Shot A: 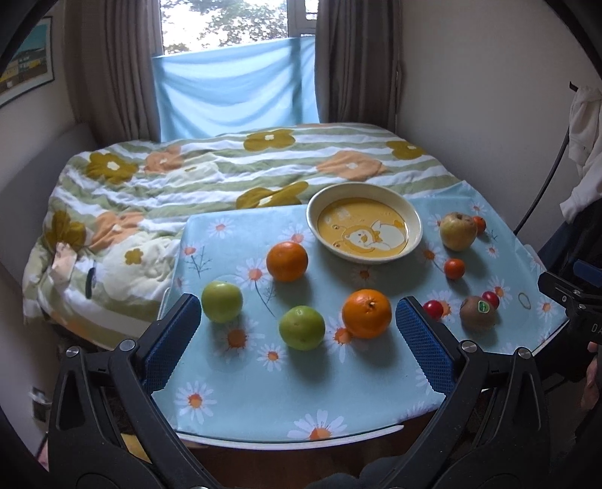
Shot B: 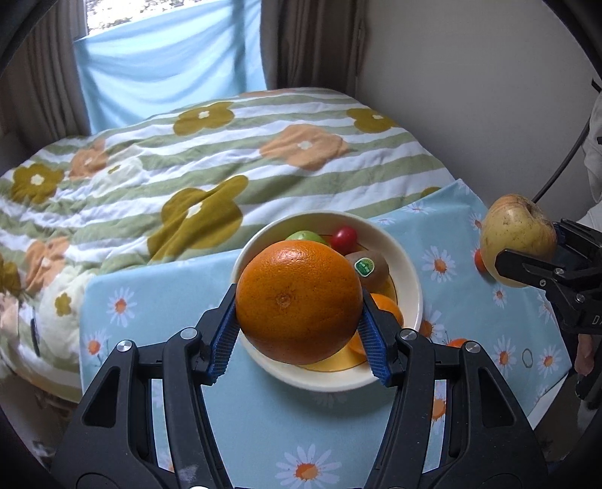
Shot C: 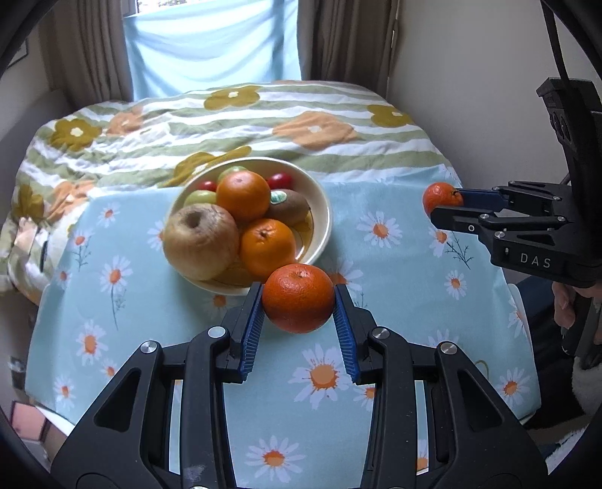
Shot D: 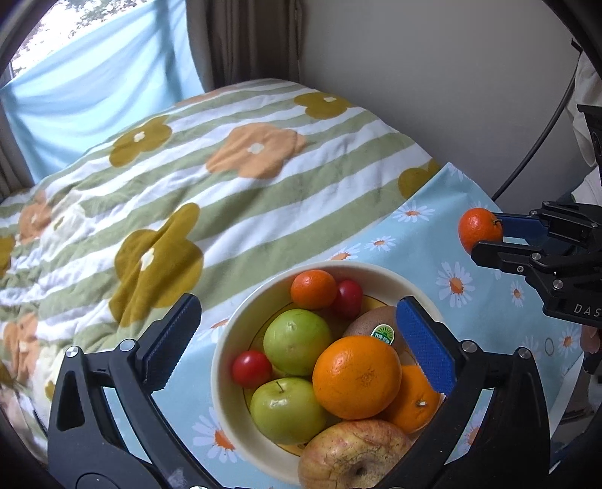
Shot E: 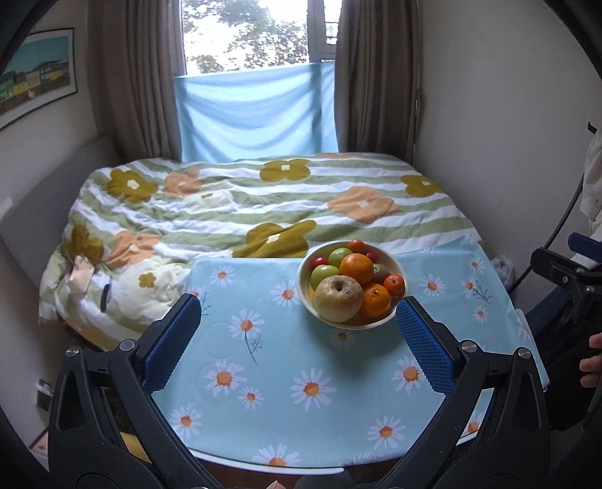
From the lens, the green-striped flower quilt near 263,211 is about 0.94 m away.
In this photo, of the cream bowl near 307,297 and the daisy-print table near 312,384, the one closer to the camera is the daisy-print table.
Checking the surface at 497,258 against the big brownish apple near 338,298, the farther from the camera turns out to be the surface at 497,258.
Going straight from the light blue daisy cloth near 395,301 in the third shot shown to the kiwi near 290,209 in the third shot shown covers 0.16 m.
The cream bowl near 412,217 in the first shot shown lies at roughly 0.38 m from the camera.
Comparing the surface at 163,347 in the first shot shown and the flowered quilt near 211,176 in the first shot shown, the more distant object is the flowered quilt near 211,176 in the first shot shown.
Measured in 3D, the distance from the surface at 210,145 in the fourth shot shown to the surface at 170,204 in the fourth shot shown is 0.24 m.
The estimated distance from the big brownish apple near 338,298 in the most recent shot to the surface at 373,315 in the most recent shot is 0.08 m.
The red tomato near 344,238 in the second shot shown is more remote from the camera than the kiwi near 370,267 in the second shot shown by 0.04 m.
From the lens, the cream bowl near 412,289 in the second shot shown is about 0.22 m away.
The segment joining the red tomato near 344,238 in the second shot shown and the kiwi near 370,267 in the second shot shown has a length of 0.05 m.
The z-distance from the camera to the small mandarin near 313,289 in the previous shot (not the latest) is 0.17 m.
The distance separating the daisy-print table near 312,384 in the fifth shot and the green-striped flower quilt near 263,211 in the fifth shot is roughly 0.74 m.
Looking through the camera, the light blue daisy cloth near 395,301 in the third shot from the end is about 0.23 m away.
